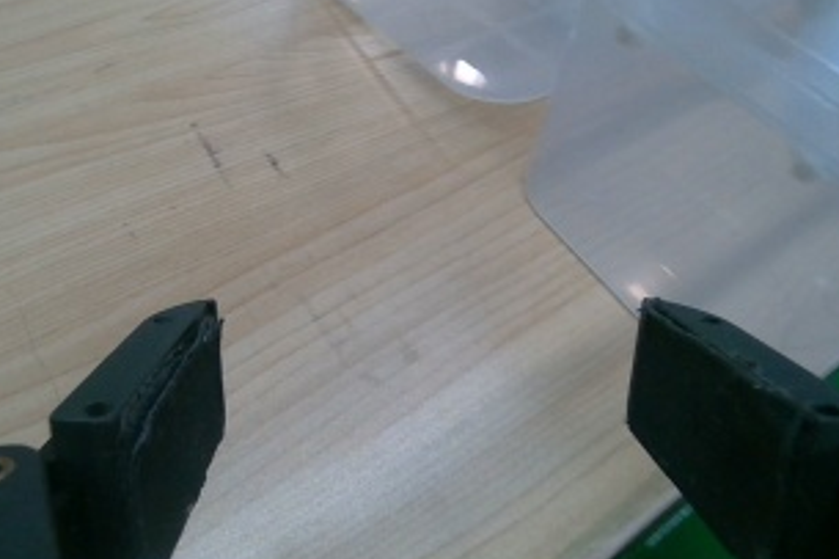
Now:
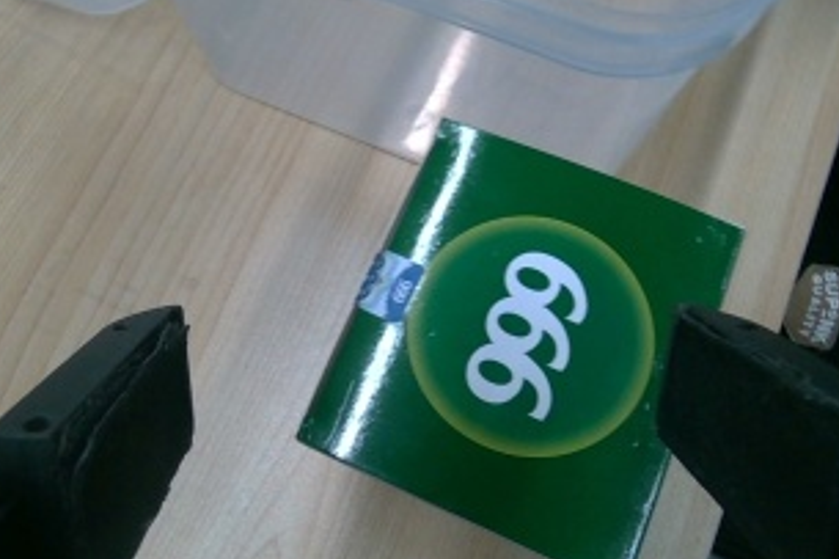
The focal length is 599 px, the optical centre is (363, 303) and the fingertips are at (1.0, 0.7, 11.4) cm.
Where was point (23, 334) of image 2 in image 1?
[226, 304]
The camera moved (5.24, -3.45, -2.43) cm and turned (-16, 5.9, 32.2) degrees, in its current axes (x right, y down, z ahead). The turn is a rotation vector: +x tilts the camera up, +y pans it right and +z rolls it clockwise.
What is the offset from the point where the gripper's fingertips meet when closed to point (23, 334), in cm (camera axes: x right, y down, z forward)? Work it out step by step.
Same point in image 1: (226, 304)
Lens distortion: small
Without the rotation = (226, 304) rotated by (16, -5.9, -32.2) degrees = (134, 235)
Disparity in x = 134 − 23 = 111 px
Pixels from centre = 134 − 363 = -229 px
Depth = (focal length × move right − pixels from centre × move ahead) / disparity = (599 × 5.24 − (-229) × (-2.43)) / 111 = (3138.76 − 556.47) / 111 = 2582.29 / 111 = 23.3 cm
Right of the camera = (x − centre x) × depth / focal length = (23 − 363) × 23.3 / 599 = -13.2 cm
Down from the camera = (y − centre y) × depth / focal length = (334 − 303) × 23.3 / 599 = 1.2 cm
From the fingertips = (right, down, depth) − fingertips = (-13.2, 1.2, 23.3) − (1.0, 0.7, 11.4) = (-14.2, 0.5, 11.9) cm
Between the fingers? no
